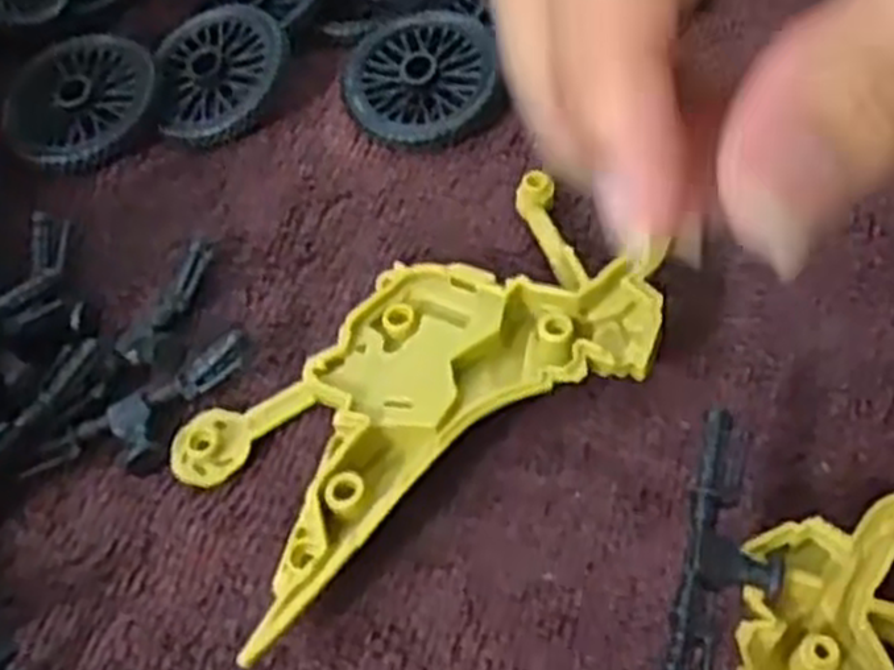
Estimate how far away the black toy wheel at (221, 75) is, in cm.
25.0
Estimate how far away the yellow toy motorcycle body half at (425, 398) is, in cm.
19.2
